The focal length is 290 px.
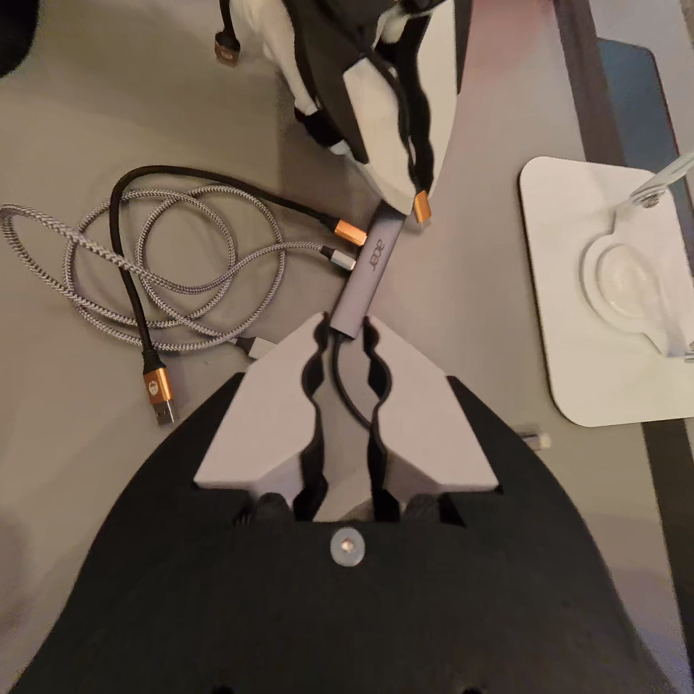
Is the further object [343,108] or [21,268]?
[21,268]

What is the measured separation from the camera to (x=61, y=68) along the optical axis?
18.8 centimetres

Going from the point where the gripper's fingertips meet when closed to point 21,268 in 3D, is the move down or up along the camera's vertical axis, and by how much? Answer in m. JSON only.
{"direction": "up", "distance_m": 0.030}

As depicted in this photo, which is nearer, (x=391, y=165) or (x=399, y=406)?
(x=399, y=406)

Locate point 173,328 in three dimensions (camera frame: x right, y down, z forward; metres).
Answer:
(-0.106, -0.012, 0.178)

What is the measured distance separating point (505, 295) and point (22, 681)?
0.27 meters

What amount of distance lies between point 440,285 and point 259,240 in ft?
0.44

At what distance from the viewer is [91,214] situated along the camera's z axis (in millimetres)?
175

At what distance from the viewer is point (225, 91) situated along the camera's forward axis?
20.8 centimetres

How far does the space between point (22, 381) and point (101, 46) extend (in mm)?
223

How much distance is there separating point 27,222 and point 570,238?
0.38m

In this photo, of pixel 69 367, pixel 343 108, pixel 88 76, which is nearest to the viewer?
pixel 343 108

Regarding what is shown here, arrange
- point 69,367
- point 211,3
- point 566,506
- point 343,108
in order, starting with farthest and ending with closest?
point 211,3 → point 69,367 → point 343,108 → point 566,506

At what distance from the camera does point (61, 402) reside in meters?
0.16

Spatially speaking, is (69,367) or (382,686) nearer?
(382,686)

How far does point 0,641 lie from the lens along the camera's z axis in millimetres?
140

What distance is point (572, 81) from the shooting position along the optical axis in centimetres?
28.0

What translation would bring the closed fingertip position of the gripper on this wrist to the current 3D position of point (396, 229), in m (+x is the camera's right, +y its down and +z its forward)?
(0.035, -0.068, 0.055)

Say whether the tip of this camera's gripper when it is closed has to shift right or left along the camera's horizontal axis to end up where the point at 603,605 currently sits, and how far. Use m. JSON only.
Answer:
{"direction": "right", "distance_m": 0.041}

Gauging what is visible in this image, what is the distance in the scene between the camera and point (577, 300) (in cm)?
23.5

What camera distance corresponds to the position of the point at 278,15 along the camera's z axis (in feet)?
0.43

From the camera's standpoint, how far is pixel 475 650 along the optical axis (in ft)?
0.13

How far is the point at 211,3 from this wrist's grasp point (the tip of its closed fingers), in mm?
268

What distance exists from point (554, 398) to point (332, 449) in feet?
0.56

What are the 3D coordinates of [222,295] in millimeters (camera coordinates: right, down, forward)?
(-78, -33, 183)

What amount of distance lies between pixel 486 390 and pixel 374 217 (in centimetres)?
15.0

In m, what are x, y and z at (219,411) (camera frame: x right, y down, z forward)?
(-0.035, 0.018, 0.080)
